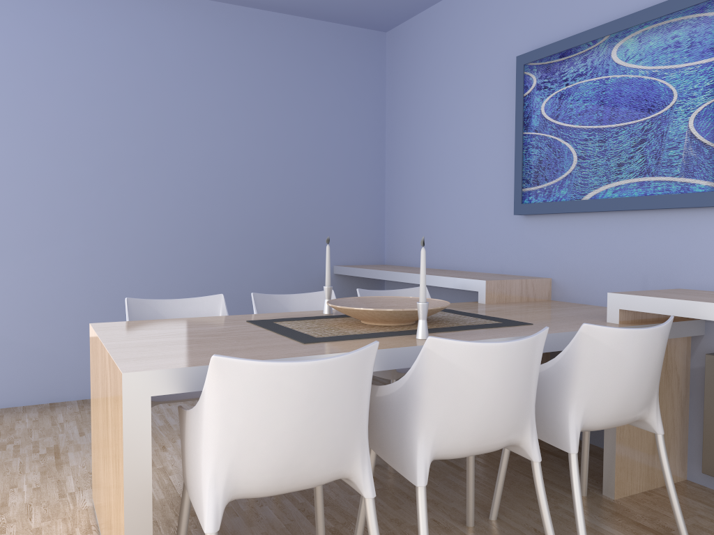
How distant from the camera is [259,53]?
446 centimetres

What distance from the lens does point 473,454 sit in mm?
1831

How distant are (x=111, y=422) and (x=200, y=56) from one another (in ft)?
10.3

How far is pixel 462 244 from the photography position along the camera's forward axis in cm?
411

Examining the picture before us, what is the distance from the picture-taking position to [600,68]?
301cm

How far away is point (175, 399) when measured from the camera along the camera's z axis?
2504mm

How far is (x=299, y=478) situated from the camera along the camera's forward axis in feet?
5.05

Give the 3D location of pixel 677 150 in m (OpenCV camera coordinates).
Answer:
(1.38, -0.50, 2.66)

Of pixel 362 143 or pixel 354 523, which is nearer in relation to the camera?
pixel 354 523

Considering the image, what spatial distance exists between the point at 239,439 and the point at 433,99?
11.2 feet

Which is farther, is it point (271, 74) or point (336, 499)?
point (271, 74)

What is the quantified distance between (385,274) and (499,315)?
1.46 meters

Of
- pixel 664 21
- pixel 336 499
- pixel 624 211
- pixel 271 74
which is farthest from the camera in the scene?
pixel 271 74

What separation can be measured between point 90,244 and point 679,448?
11.5ft

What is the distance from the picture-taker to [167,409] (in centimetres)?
379

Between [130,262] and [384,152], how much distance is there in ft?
6.97

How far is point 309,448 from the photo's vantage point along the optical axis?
4.97 feet

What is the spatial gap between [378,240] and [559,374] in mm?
3036

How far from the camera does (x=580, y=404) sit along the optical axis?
2.01 meters

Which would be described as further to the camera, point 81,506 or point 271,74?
point 271,74

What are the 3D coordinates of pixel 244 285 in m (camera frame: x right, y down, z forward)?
(-0.82, 0.13, 4.48)

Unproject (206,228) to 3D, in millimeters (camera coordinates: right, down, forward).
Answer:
(-1059, -271, 4337)

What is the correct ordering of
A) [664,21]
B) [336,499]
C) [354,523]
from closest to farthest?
1. [354,523]
2. [336,499]
3. [664,21]
